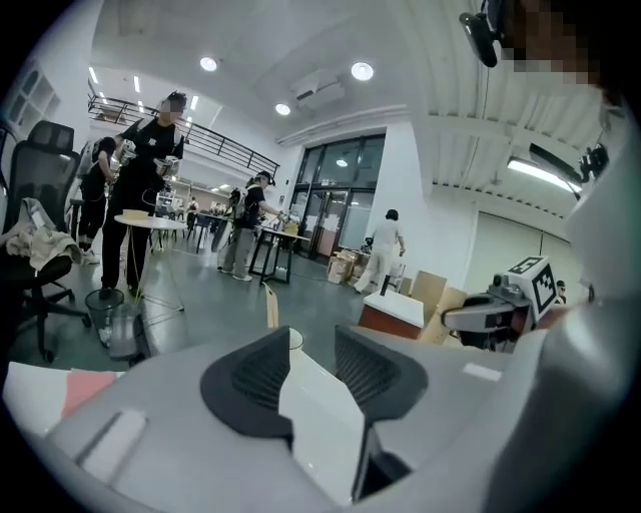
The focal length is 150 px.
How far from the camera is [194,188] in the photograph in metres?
4.332

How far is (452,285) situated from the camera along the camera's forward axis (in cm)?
251.7

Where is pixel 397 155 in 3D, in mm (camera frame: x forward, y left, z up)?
(3185, -2043, 2583)

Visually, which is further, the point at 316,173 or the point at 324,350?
the point at 316,173

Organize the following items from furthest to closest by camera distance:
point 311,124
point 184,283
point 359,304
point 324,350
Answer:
1. point 311,124
2. point 359,304
3. point 184,283
4. point 324,350

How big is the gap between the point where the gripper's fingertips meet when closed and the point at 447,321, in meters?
0.173

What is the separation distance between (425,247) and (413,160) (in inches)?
84.56

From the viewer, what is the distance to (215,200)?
4.996 m

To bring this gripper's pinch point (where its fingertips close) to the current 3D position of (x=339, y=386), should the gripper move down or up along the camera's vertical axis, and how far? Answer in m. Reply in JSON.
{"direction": "down", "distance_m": 0.248}

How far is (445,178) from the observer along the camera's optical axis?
232.3 cm

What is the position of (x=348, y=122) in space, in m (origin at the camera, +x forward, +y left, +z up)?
(3.935, -1.009, 4.378)

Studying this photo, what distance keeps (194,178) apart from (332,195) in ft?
16.087

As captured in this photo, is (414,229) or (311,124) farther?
(311,124)

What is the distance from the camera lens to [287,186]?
18.510 feet

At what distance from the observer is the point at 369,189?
13.043 ft

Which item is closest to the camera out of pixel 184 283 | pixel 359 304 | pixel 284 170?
pixel 184 283

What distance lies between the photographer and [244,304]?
136.8 cm

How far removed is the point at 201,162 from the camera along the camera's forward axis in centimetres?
389.6

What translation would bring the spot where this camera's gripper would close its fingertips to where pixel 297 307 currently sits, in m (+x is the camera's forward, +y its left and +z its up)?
(1.551, 0.225, -0.520)

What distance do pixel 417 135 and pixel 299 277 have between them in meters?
2.869

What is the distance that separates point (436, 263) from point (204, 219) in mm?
4899

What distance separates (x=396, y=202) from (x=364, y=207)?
3.372ft

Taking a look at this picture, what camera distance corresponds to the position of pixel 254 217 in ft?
6.017

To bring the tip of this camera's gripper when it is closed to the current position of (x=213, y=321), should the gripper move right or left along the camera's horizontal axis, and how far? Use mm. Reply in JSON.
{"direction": "left", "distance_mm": 800}

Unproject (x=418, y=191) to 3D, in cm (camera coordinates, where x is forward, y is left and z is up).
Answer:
(294.5, -231.9, 149.1)

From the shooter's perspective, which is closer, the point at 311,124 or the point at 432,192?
the point at 432,192

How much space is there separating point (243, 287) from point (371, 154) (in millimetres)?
4949
